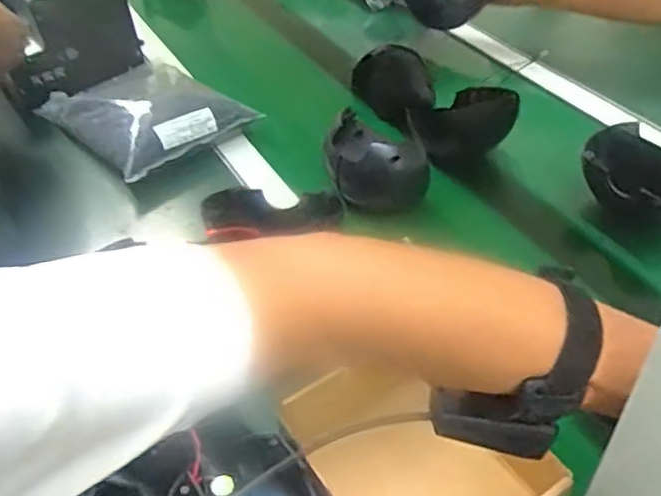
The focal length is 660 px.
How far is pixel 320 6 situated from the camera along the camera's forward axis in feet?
4.43

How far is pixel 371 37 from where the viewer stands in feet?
4.03

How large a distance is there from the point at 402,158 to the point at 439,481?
1.077 feet

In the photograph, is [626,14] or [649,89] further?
[649,89]

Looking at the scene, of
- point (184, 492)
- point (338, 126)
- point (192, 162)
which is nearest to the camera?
point (184, 492)

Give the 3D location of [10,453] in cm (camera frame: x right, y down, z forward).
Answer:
(-11.9, 7.7, 24.8)

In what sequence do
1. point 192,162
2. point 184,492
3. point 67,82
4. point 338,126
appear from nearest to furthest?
point 184,492 → point 338,126 → point 192,162 → point 67,82

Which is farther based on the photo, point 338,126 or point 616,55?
point 616,55

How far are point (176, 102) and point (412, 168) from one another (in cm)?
31.7

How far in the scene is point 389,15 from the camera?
3.855ft

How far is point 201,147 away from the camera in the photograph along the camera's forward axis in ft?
2.70

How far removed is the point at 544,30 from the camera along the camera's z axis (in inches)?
39.80

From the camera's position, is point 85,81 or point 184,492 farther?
point 85,81

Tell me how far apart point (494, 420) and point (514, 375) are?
0.05 m

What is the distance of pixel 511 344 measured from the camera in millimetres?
323

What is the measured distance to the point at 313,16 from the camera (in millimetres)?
1378

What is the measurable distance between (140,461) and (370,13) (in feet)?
3.23

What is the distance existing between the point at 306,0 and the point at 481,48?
47.7 centimetres

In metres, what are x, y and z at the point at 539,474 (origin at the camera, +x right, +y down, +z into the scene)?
(0.149, 0.162, 0.475)

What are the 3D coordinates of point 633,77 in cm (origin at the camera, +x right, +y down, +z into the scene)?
(49.8, -28.0, 109.2)

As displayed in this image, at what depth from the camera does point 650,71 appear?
1072 mm

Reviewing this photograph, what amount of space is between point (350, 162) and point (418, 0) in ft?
1.35

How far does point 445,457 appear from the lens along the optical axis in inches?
19.35
